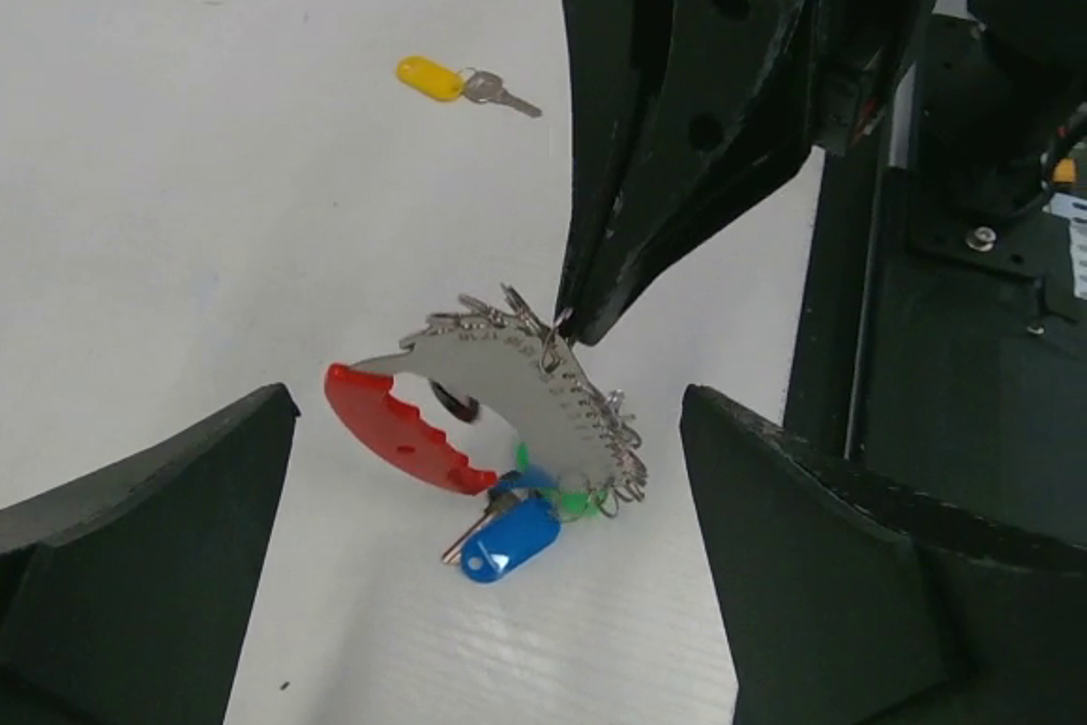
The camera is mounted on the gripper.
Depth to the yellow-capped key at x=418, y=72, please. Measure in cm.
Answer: 46.5
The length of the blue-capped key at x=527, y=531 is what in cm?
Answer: 4.7
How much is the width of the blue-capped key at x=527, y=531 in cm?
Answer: 2.2
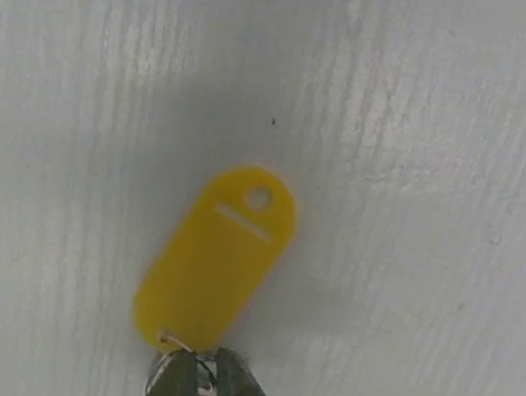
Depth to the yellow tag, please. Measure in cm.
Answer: 14.3
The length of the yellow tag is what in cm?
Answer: 5.0
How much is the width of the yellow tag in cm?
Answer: 2.3
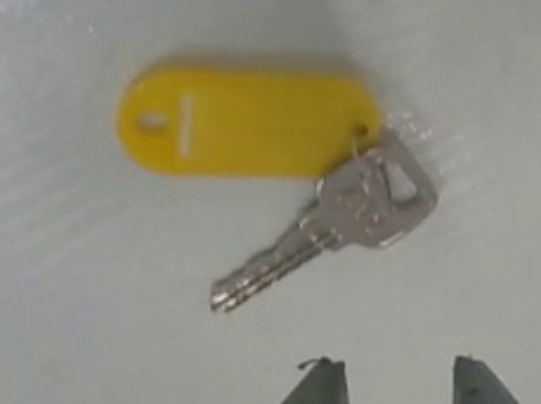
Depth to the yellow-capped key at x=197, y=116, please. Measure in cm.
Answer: 16.7
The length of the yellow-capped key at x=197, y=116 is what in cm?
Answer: 4.9
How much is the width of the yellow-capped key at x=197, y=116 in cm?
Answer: 2.2
